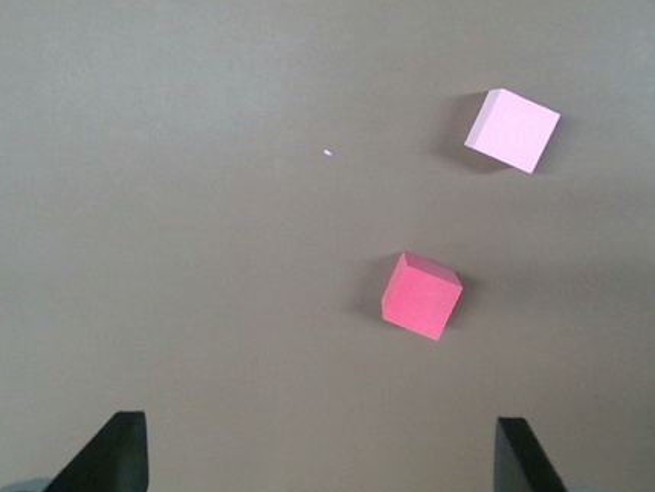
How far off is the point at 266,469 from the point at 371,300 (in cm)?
23.6

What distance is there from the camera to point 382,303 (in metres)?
0.609

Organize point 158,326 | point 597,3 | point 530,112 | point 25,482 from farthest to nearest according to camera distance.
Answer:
point 25,482 → point 158,326 → point 597,3 → point 530,112

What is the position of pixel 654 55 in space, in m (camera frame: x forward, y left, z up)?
(0.567, -0.328, 0.191)

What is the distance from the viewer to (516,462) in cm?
12.8

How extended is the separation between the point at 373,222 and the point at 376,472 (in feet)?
0.950

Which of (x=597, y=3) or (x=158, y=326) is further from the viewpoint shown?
(x=158, y=326)

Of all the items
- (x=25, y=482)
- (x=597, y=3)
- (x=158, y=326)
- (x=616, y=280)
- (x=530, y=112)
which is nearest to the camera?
(x=530, y=112)

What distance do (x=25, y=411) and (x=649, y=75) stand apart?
0.773 m

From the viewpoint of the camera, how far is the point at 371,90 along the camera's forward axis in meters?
0.597

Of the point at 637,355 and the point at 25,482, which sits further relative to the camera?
the point at 25,482

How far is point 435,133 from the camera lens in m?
0.600

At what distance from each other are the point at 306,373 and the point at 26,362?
1.039ft

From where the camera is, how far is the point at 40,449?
709 mm

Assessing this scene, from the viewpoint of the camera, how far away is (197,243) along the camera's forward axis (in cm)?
64.4

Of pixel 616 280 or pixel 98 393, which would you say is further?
pixel 98 393

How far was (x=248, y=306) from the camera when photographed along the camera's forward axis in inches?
25.73

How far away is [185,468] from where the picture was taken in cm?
69.9

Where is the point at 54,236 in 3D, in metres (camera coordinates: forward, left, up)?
(0.655, 0.296, 0.011)

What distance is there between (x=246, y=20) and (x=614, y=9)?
368 millimetres

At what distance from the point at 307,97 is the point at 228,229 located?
0.164 m

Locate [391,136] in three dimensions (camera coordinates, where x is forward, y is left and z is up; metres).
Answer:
(0.605, -0.066, 0.113)

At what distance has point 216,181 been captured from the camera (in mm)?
629
